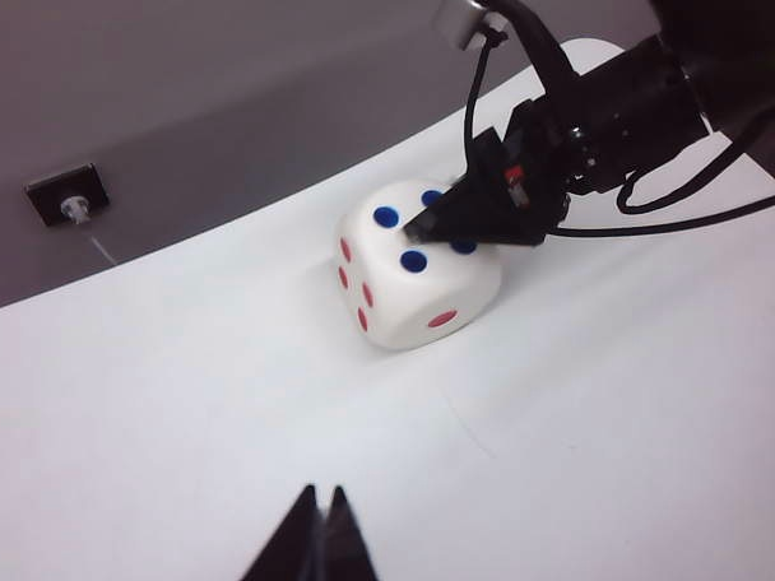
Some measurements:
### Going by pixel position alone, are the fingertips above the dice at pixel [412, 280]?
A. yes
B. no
B

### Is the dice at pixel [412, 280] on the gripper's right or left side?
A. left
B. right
B

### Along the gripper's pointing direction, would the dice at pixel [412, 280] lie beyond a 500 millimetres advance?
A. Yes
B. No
B

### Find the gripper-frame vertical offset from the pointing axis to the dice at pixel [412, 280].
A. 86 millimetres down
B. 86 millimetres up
A

